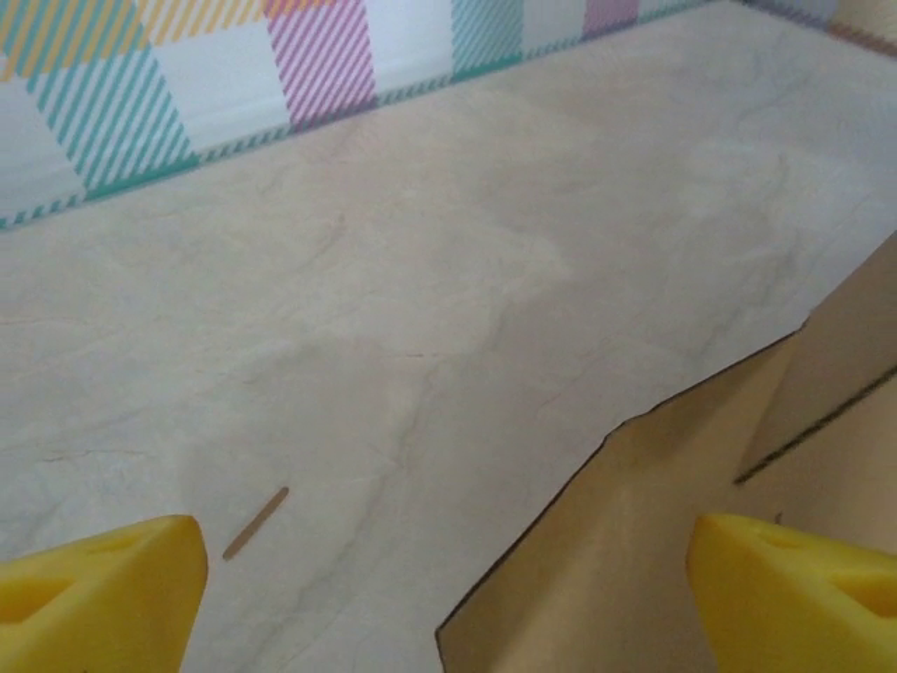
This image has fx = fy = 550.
How far across, left or right, is the small wooden splinter from the jaws (millimetres)? Leave out the unit. Positive means right. -75
From this vantage point, how far off is the small wooden splinter (millimetres)? Leave out the unit. 259
